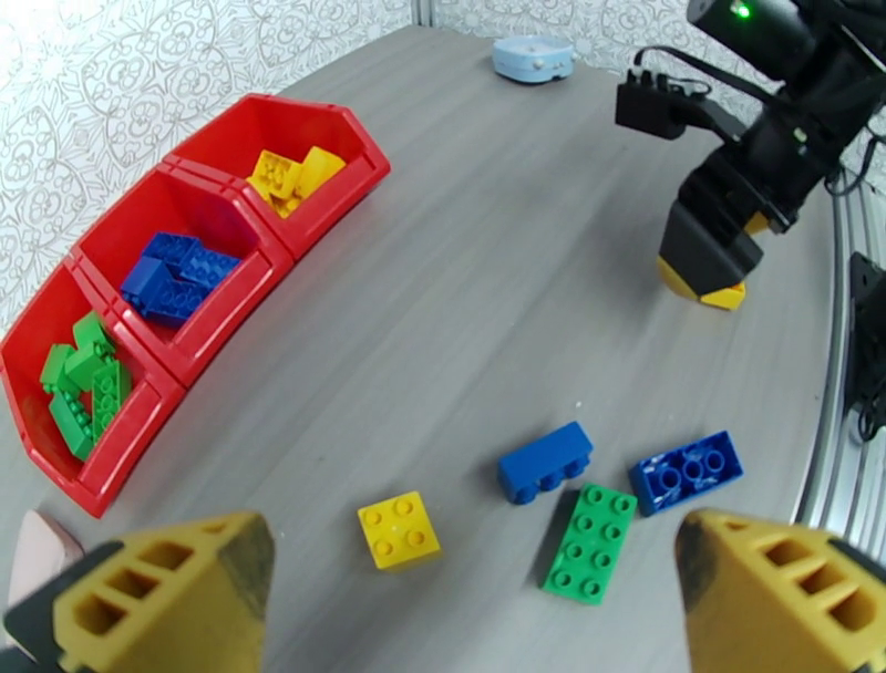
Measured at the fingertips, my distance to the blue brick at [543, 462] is 14.4 centimetres.
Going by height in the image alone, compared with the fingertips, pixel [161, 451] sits higher.
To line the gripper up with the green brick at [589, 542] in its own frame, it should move 6.2 centimetres right and 11.4 centimetres down.
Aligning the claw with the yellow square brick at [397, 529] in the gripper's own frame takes 3.4 centimetres left and 9.6 centimetres down.
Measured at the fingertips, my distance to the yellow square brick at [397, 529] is 12.8 centimetres.
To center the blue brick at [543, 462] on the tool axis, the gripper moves 3.8 centimetres right and 8.3 centimetres down.
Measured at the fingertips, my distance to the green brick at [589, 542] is 15.1 centimetres.
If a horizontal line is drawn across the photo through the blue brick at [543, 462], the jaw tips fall below it.
